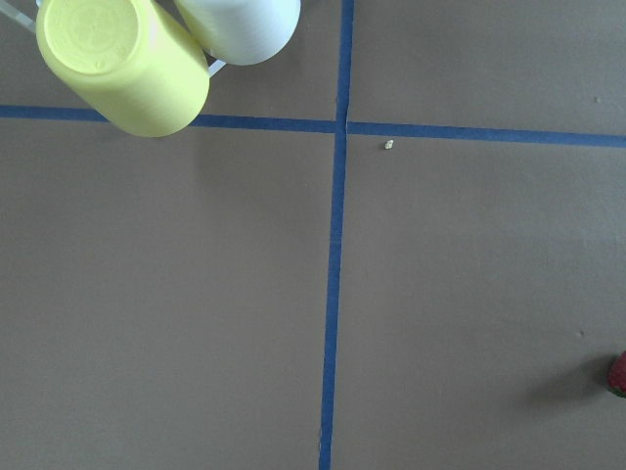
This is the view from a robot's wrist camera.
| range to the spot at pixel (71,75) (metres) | 0.210 |
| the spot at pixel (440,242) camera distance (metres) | 0.371 |
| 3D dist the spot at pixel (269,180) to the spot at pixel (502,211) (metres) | 0.191 |
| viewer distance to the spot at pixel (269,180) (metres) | 0.369 |
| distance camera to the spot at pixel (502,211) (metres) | 0.370 |
